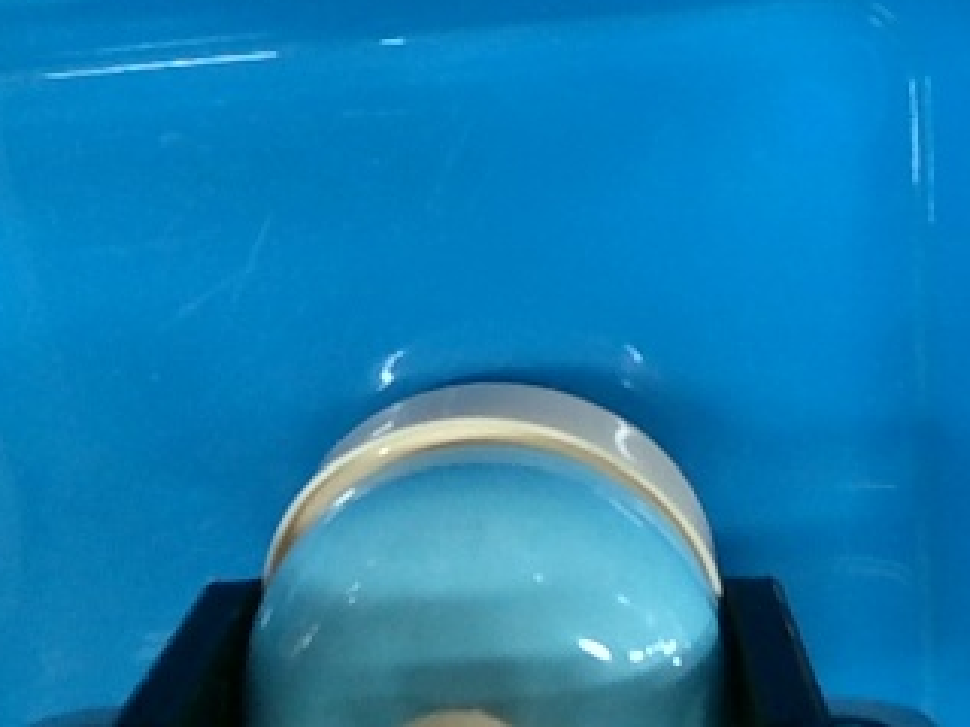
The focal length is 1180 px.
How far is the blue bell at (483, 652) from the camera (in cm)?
12.9
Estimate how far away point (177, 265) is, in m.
0.16
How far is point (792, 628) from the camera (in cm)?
13.9
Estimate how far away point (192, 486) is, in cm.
16.8
